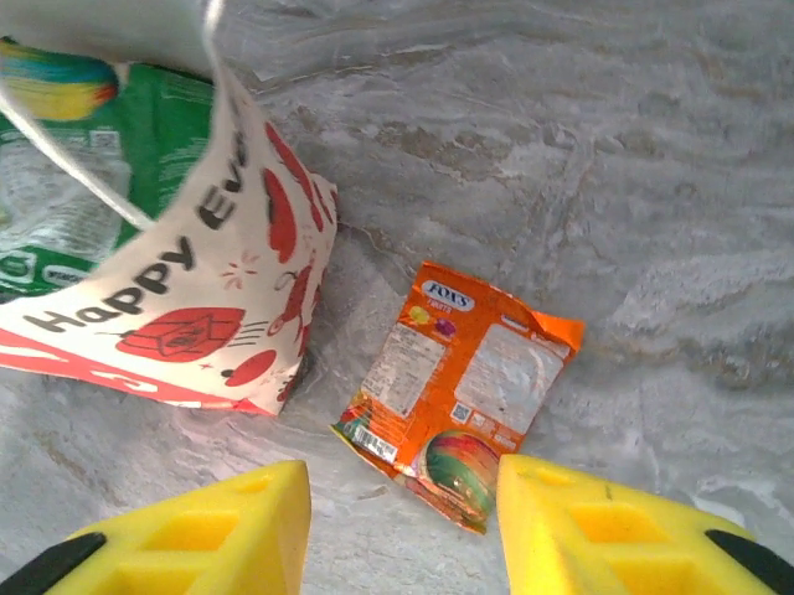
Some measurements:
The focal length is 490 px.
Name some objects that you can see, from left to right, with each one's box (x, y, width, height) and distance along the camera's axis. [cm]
- white red paper bag: [0, 0, 336, 414], 21.8 cm
- green snack packet: [0, 51, 213, 245], 24.2 cm
- orange candy packet: [332, 263, 252, 270], 34.7 cm

